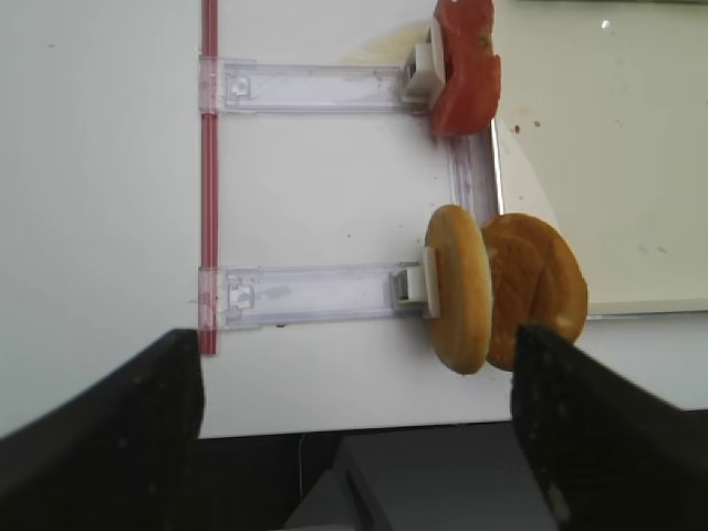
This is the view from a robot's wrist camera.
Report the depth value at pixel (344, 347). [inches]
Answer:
13.4 inches
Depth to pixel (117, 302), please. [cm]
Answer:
32.8 centimetres
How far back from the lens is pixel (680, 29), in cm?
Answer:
40.6 centimetres
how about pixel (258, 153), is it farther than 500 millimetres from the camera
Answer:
no
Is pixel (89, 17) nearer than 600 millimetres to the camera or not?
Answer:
yes
